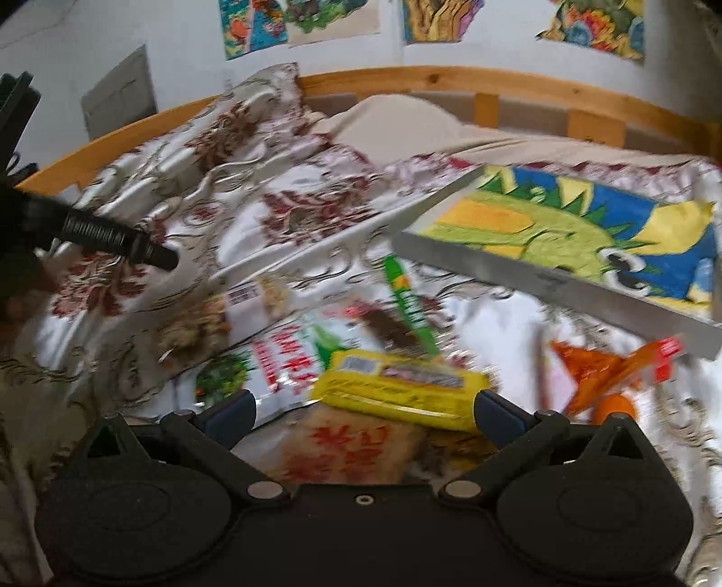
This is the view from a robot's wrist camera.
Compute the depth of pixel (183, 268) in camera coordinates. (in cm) Close to 33.8 cm.
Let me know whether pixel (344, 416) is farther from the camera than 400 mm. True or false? False.
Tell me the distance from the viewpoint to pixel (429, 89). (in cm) 56.2 cm, roughly.
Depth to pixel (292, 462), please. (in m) Its depth is about 0.175 m.
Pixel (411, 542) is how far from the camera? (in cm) 4.4 cm or so.
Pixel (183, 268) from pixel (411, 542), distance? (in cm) Somewhere around 37.2 cm.
